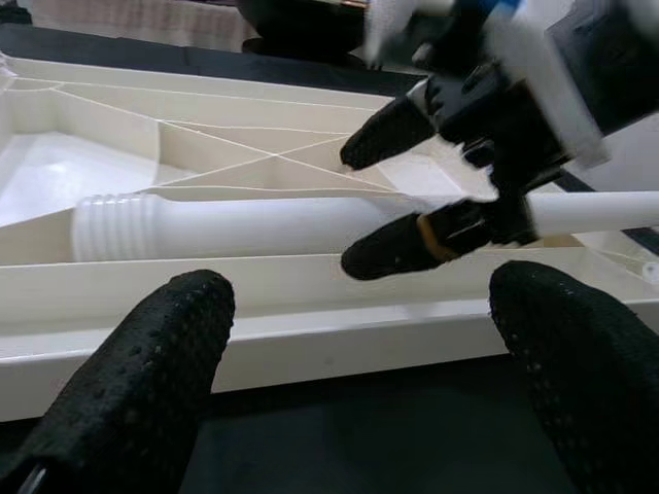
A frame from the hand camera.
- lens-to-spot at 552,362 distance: 7.5cm
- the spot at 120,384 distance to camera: 5.9cm
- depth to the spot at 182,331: 7.2cm
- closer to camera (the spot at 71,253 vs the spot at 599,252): the spot at 71,253
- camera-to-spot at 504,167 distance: 16.4cm
